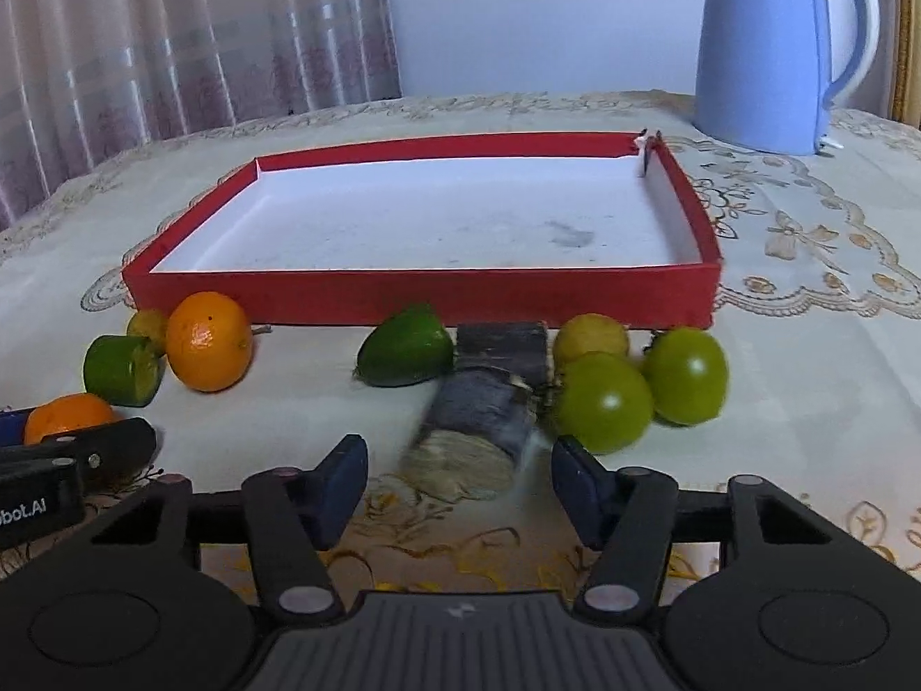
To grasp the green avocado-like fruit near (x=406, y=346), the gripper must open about 2.8 centimeters.
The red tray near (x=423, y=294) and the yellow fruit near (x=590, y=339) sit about 7.7 centimeters from each other.
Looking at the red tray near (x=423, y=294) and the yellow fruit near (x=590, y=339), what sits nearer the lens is the yellow fruit.
